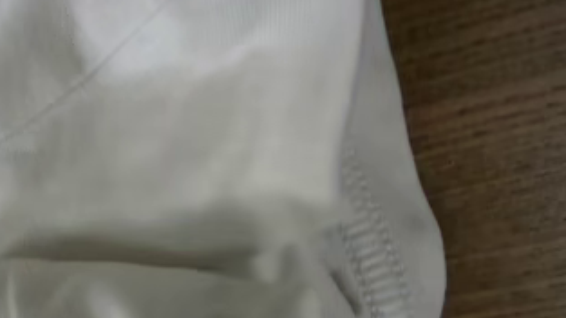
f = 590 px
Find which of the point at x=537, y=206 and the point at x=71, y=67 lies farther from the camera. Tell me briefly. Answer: Farther: the point at x=537, y=206
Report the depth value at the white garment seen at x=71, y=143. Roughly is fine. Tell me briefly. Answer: Looks like 10 centimeters.
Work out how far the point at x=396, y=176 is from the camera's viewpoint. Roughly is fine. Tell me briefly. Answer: Approximately 11 centimeters.
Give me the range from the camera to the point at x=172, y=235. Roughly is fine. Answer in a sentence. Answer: It's 10 centimeters away.
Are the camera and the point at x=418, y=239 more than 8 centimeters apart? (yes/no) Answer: Yes.
